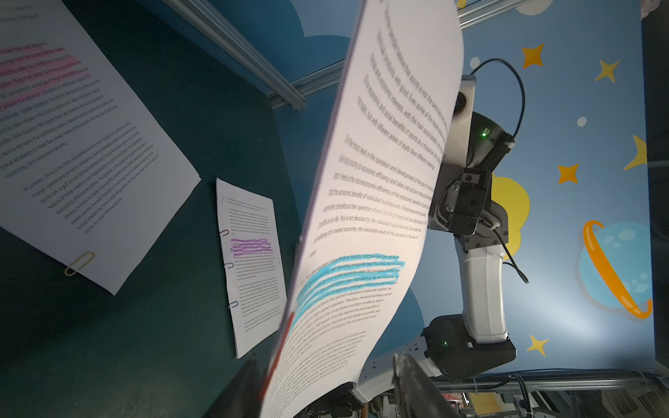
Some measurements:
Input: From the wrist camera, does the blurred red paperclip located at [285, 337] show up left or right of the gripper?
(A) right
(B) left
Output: B
